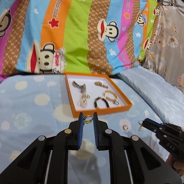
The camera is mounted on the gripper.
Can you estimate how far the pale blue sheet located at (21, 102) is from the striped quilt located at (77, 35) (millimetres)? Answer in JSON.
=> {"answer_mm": 437}
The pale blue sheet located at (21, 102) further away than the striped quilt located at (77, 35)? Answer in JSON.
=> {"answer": false}
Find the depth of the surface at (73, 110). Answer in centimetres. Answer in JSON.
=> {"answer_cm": 21.6}
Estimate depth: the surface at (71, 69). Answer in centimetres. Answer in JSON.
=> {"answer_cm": 44.4}
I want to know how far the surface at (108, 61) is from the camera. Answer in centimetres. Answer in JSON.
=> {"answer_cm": 52.6}
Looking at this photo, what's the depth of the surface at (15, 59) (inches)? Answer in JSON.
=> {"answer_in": 11.3}
